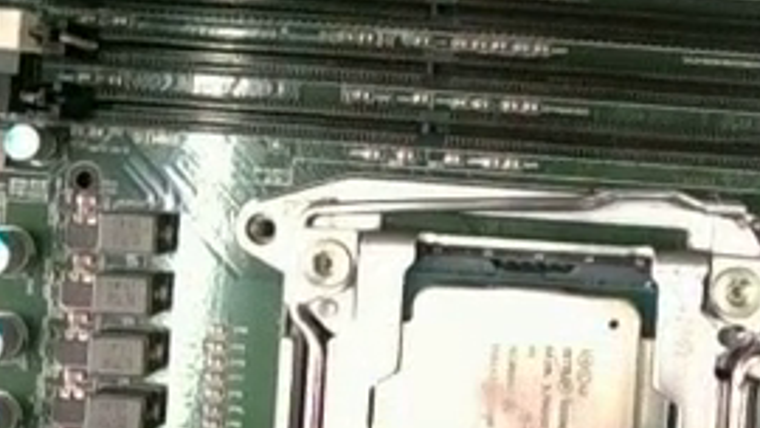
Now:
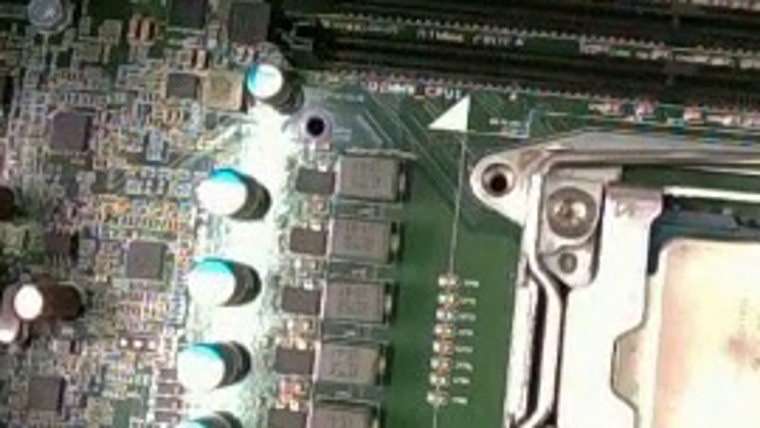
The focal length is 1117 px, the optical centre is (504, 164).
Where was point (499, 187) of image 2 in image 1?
[265, 233]
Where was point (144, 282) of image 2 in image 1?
out of view
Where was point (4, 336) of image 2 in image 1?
out of view
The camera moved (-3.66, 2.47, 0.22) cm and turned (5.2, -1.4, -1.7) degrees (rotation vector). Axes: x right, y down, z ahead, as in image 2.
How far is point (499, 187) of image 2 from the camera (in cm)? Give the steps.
Same point in image 1: (265, 233)
Lens distortion: small
Corrected for the turn = (265, 233) rotated by (-5.2, 1.4, 1.7) degrees = (288, 328)
Disparity in x = 288 − 499 = -211 px
Pixels from centre = 288 − 504 = -216 px
Depth = (focal length × move right − pixels from centre × move ahead) / disparity = (1117 × (-3.66) − (-216) × 0.22) / (-211) = (-4088.22 − (-47.52)) / (-211) = -4040.7 / (-211) = 19.2 cm
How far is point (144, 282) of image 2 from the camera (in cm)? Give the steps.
Same point in image 1: out of view, so can't triangulate
Estimated depth ≈ 19.0 cm
